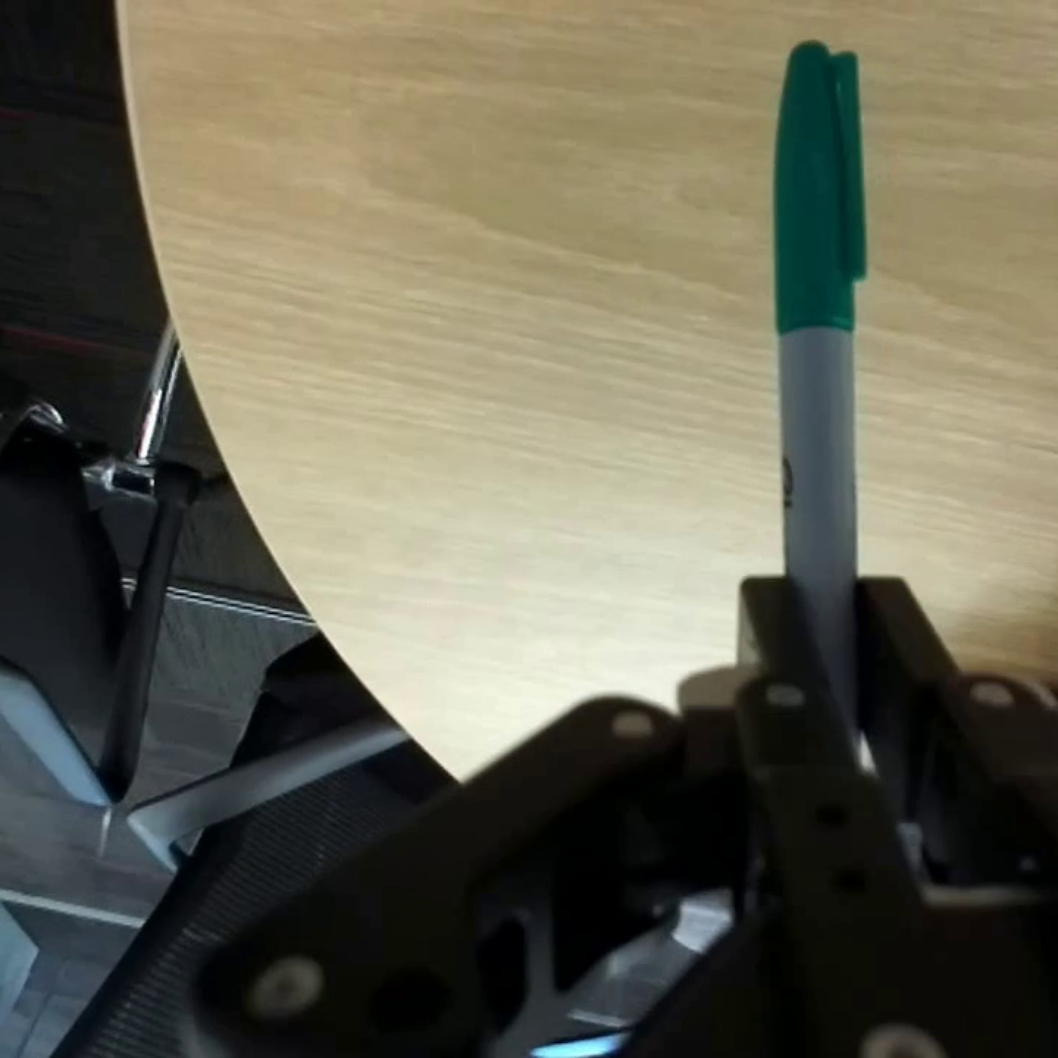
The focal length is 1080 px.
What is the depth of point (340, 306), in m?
0.307
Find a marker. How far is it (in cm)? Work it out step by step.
Location: (816, 141)
Endpoints: (779, 384), (853, 384)
Size in pixels = 853 - 779 = 74 px
Real size ≈ 1.1 cm
Depth = focal length * real size / size in pixels = 1080 * 1.1 / 74 = 16.1 cm
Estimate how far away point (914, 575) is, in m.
0.356
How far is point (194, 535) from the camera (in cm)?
165.7
